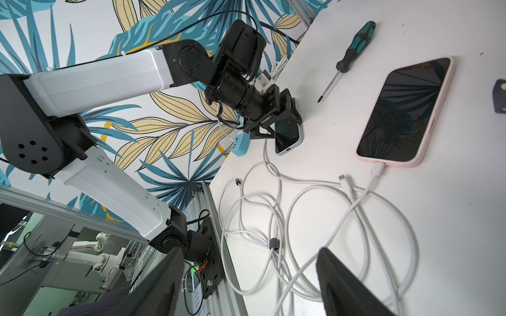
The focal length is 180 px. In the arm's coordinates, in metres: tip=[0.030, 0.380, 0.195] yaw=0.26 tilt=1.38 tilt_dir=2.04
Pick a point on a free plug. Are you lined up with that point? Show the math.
Free plug: pixel (342, 177)
Where the gripper would land if lowered straight down: (383, 308)
Gap right in the image ≈ 0.021 m (measured in the arm's xy plane; from this camera angle, the point appears left of the landing spot)
Gap up in the image ≈ 0.141 m
Image right, in the arm's axes = (cos(yaw), sin(yaw)) = (cos(0.26), sin(0.26)) = (0.966, 0.257)
Image up, in the arm's axes = (-sin(yaw), cos(yaw)) = (-0.257, 0.966)
Move = gap right * image right + gap up * image up = 0.021 * (0.966, 0.257) + 0.141 * (-0.257, 0.966) = (-0.016, 0.142) m
Target = tip + move = (0.030, 0.380) + (-0.016, 0.142) = (0.014, 0.522) m
Distance to move = sqrt((-0.016)^2 + 0.142^2) = 0.143 m
Lined up (within 0.02 m)? 0.143 >= 0.02, so no
